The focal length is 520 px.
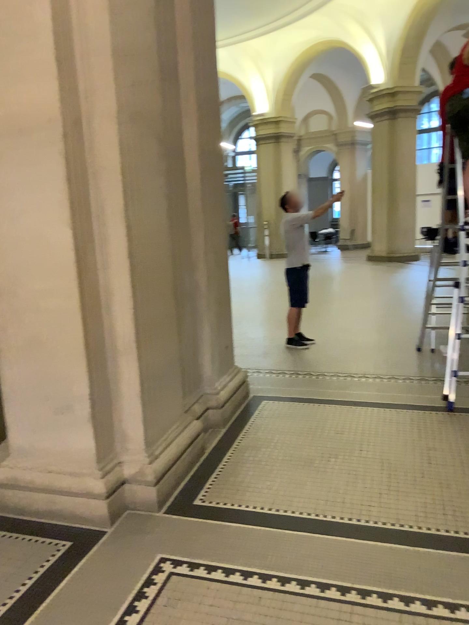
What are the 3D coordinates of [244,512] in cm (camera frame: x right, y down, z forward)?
(4, 103, 263)

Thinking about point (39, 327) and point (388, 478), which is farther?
point (388, 478)

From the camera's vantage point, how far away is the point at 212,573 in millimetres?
2197

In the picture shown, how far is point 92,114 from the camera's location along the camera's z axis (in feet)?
8.23

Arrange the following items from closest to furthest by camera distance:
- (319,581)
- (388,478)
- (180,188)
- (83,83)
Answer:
(319,581), (83,83), (388,478), (180,188)

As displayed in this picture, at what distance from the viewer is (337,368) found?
484 centimetres

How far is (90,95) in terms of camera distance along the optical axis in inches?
98.3

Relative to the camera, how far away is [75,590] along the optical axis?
213 cm

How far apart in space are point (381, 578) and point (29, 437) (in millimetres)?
1835

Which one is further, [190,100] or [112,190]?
[190,100]

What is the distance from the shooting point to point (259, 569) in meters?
2.21

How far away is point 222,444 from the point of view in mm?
3441

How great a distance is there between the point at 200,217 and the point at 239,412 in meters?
1.51

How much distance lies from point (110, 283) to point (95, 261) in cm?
13

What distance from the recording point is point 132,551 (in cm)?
237

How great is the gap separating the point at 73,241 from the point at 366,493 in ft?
6.48

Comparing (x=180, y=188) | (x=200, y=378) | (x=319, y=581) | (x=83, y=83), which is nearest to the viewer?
(x=319, y=581)

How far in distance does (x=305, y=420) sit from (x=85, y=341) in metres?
1.85

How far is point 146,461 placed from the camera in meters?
2.80

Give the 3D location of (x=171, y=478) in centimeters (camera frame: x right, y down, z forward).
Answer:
(-37, 95, 294)

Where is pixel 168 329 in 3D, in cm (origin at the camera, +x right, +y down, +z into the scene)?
(-39, 11, 305)

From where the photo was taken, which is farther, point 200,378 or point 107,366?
point 200,378

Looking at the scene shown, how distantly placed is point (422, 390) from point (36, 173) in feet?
10.8
